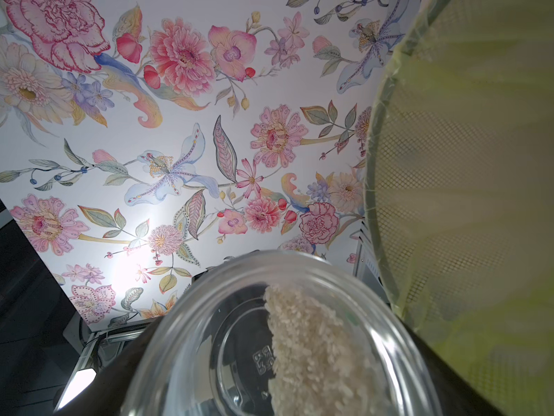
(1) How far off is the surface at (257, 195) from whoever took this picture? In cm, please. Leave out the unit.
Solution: 66.5
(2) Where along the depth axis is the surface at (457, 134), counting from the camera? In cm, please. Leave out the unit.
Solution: 18.9
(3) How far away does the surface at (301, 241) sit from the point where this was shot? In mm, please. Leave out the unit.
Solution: 780
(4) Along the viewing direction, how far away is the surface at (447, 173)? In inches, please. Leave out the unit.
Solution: 8.0
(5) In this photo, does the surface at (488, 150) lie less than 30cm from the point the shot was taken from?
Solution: Yes
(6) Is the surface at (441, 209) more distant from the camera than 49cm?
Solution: No
